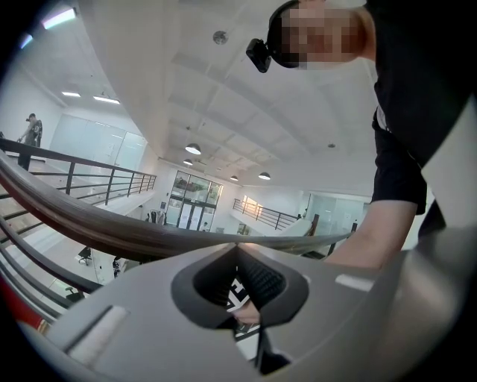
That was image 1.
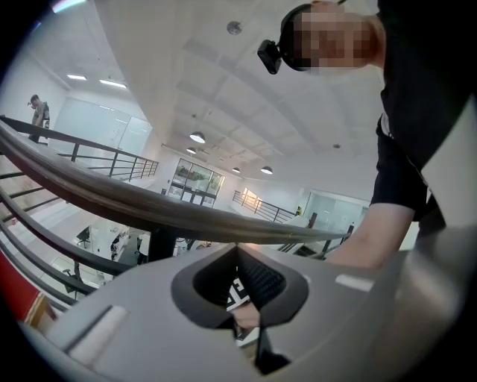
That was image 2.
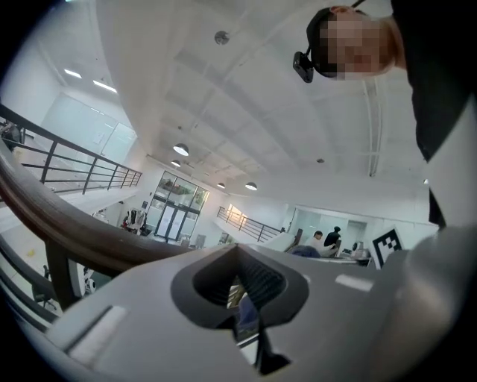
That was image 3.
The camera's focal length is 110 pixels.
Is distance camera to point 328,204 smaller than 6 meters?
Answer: yep
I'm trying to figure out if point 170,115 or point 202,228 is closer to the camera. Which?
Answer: For point 170,115 versus point 202,228, closer to the camera is point 170,115.
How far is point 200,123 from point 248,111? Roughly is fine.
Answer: A straight line from point 200,123 to point 248,111 would be 2.0 meters long.
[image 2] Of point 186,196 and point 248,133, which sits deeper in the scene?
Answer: Depth comparison of point 186,196 and point 248,133: the farther is point 186,196.
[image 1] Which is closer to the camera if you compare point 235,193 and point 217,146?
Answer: The nearer to the camera, of point 235,193 and point 217,146, is point 217,146.
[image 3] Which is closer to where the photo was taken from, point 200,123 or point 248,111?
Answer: Between point 200,123 and point 248,111, the one more in the foreground is point 248,111.
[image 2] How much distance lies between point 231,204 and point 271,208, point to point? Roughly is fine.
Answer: The direct distance between point 231,204 and point 271,208 works out to 3.5 meters.
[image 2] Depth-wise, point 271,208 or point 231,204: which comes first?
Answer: Between point 271,208 and point 231,204, the one closer to the camera is point 271,208.
